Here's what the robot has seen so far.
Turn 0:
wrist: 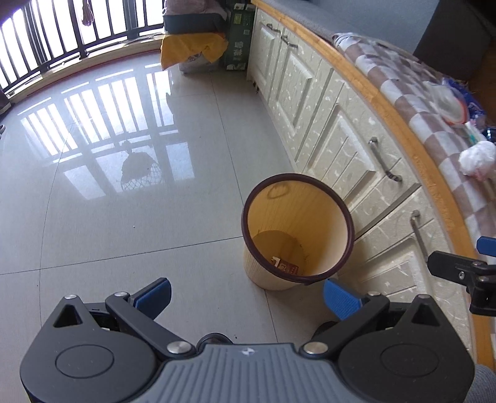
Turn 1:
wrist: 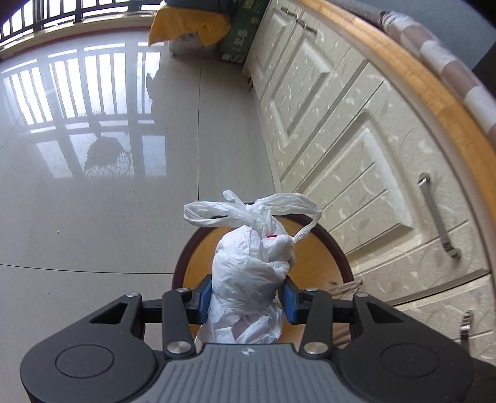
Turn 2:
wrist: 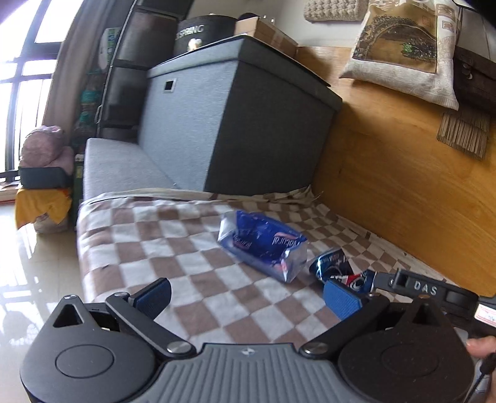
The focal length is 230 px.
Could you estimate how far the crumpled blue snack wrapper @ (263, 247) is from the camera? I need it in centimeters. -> ~33.5 centimeters
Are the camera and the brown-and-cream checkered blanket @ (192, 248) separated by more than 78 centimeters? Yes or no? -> no
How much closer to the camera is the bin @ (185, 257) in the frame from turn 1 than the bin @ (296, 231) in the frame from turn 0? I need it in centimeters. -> 44.0 centimeters
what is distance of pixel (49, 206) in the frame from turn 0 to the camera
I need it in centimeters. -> ~67.9 centimeters
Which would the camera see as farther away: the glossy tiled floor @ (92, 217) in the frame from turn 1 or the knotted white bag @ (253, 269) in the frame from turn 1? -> the glossy tiled floor
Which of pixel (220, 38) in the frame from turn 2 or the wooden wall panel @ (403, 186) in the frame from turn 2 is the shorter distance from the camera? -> the wooden wall panel @ (403, 186) in the frame from turn 2
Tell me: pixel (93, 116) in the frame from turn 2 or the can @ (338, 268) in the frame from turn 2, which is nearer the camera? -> the can @ (338, 268) in the frame from turn 2
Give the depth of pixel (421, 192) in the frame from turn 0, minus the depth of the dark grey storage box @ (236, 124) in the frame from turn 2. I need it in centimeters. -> -12.2 centimeters
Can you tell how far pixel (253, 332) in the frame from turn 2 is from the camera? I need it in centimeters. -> ~21.7 centimeters
